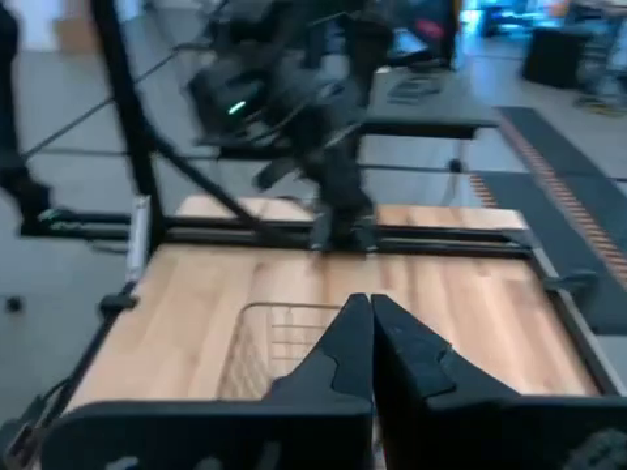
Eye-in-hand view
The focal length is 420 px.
Comparing the spot at [109, 128] with the basket at [286, 334], the object at greater depth is the spot at [109, 128].
From the viewpoint of this photo, the spot at [28, 251] is 85.0 in away.
Of the spot at [188, 283] and the spot at [592, 80], the shallower in depth is the spot at [188, 283].
From the lens, the spot at [418, 312] is about 27.7 in away.
In the comparison between the spot at [500, 319] and the spot at [157, 411], the closer to the camera is the spot at [157, 411].
Taking depth into account, the basket at [286, 334] and the spot at [109, 128] are 132.3 in apart.
